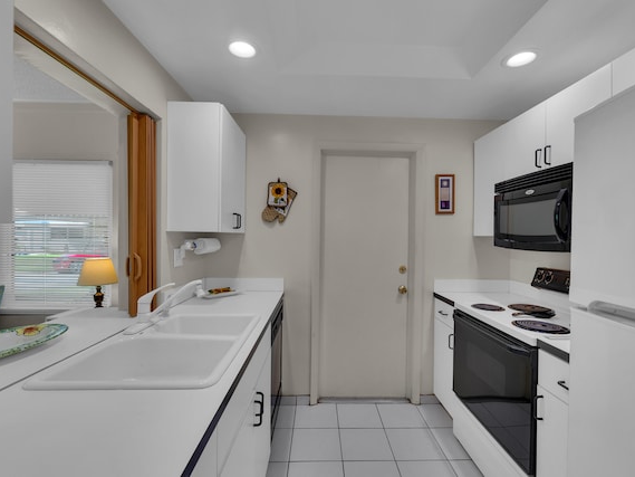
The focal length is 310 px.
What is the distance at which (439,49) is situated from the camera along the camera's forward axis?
5.92ft

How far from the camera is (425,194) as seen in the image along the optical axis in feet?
8.14

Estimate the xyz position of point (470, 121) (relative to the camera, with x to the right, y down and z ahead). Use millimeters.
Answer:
(1249, -954, 2484)

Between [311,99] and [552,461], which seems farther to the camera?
[311,99]

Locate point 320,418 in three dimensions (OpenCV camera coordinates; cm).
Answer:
(3, 133, 230)

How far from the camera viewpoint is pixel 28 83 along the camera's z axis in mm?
1113

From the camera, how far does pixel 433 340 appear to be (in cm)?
250

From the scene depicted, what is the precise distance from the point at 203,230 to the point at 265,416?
109cm

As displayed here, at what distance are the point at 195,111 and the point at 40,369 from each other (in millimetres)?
1474

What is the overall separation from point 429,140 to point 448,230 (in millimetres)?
752

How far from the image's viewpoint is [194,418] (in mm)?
767

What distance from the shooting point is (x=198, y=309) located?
6.10ft

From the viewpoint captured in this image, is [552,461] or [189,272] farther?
[189,272]

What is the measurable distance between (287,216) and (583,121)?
1.91 m

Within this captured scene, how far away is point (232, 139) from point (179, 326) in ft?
4.03

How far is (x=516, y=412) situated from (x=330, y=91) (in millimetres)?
2101

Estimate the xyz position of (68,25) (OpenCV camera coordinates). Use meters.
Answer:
(-0.89, -0.77, 1.15)

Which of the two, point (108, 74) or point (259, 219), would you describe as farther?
point (259, 219)

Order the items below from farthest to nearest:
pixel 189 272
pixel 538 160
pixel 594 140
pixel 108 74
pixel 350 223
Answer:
1. pixel 350 223
2. pixel 189 272
3. pixel 538 160
4. pixel 108 74
5. pixel 594 140

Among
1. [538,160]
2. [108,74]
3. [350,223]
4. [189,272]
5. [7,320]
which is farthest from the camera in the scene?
[350,223]

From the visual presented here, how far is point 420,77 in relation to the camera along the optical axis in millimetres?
1841

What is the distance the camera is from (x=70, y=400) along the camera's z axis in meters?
0.86

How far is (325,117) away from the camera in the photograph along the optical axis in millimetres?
2501
